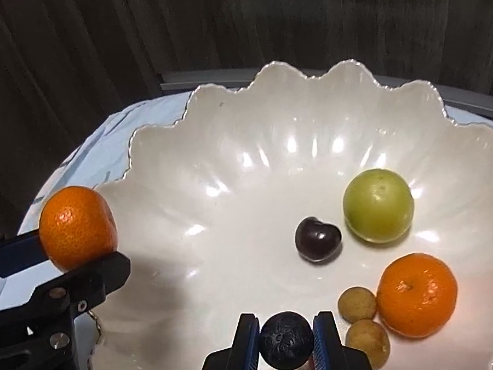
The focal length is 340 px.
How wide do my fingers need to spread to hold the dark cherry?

about 3.1 cm

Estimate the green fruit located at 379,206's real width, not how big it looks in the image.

about 4.7 cm

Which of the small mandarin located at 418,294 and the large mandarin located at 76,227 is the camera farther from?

the small mandarin

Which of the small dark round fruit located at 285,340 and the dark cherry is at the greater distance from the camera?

the dark cherry

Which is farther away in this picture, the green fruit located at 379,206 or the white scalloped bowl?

the white scalloped bowl

